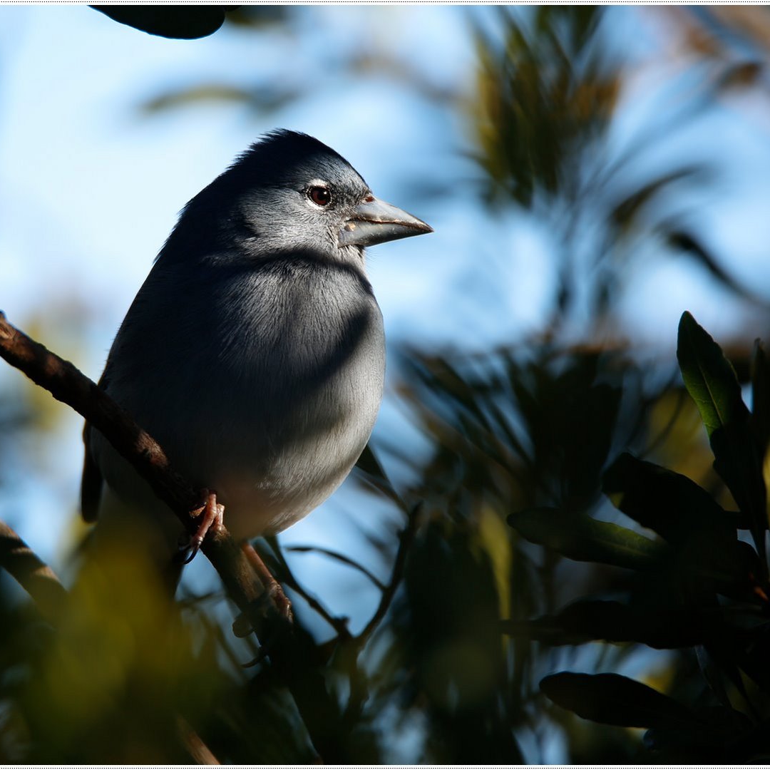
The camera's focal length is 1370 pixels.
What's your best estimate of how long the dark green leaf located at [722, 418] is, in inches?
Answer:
Roughly 2.2 in.
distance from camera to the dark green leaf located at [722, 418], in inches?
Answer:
Roughly 12.4 in.
